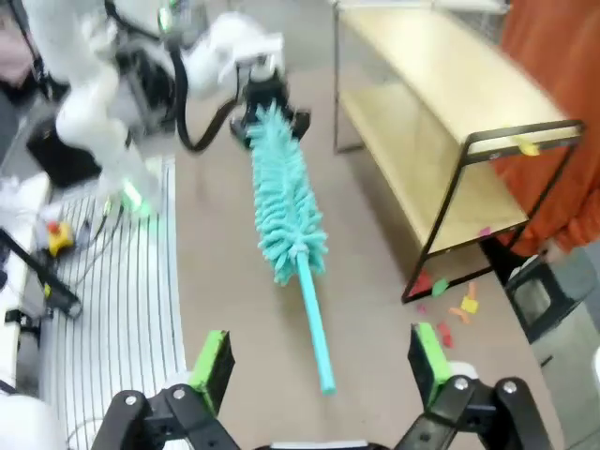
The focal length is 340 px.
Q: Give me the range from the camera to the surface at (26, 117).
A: Approximately 2351 millimetres
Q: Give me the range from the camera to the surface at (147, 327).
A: Approximately 764 millimetres
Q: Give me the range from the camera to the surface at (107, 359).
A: Approximately 734 millimetres
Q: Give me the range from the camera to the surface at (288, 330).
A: Approximately 563 millimetres
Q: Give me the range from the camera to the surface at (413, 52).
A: Approximately 372 millimetres
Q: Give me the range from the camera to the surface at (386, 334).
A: Approximately 527 millimetres
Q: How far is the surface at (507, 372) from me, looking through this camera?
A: Approximately 441 millimetres
